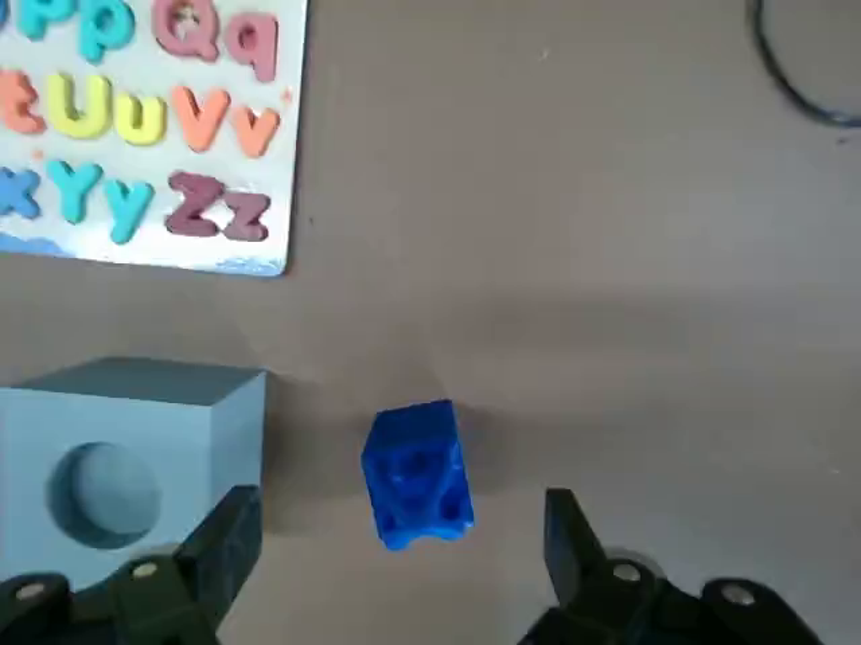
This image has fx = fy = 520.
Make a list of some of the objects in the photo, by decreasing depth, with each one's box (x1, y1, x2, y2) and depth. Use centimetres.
1. alphabet puzzle board: [0, 0, 307, 275]; 27.7 cm
2. blue plastic block: [362, 400, 475, 551]; 23.7 cm
3. blue plastic block: [0, 359, 265, 589]; 23.5 cm

